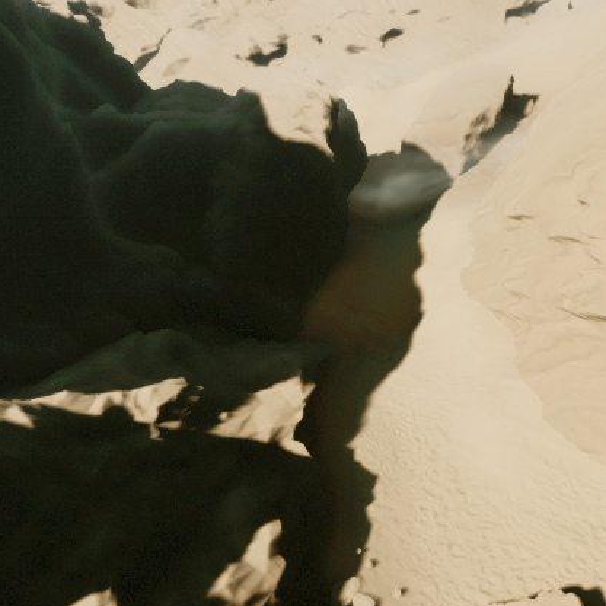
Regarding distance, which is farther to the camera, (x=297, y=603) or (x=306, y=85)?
(x=306, y=85)

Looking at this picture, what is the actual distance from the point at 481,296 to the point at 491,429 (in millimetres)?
7113

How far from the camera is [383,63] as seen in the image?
59.1m

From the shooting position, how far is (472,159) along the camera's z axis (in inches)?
1491

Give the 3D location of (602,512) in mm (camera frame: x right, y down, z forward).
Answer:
(9613, 6715, 13231)

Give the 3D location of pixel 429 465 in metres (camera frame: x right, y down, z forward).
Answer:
(5.20, 6.69, 18.04)

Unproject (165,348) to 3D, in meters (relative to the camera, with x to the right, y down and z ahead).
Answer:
(-5.90, 2.15, 21.53)

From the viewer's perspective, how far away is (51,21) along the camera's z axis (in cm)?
4239

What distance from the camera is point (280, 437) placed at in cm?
1863

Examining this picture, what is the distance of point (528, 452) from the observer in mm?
15786

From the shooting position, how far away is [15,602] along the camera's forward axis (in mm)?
11162

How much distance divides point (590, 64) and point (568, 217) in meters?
6.23

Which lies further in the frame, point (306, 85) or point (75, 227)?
point (306, 85)

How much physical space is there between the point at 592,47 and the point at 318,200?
106 ft

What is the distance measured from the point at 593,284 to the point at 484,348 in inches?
284

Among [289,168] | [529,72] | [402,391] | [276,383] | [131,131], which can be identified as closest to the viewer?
[276,383]

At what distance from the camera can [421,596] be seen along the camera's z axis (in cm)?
1361

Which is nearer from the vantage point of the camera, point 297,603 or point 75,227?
point 297,603

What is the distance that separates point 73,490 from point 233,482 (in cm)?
486

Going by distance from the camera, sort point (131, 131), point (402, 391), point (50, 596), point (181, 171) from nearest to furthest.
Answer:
point (50, 596) < point (402, 391) < point (181, 171) < point (131, 131)

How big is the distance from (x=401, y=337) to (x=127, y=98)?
34647 millimetres

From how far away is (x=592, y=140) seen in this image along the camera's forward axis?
1342 centimetres

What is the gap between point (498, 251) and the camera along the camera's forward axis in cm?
2023
